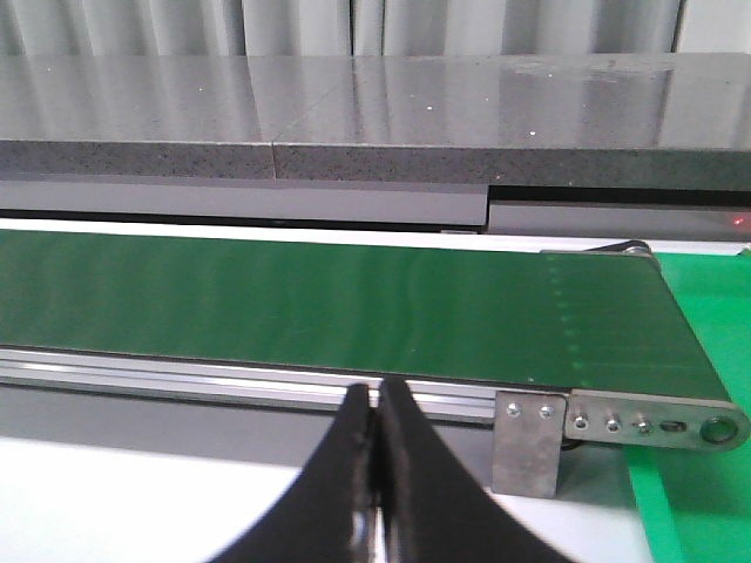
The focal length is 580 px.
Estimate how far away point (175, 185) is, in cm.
63.8
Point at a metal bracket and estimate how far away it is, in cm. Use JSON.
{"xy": [528, 434], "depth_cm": 29.6}
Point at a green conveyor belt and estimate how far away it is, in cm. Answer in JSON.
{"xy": [692, 495], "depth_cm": 31.1}
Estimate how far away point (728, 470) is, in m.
0.325
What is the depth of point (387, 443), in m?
0.089
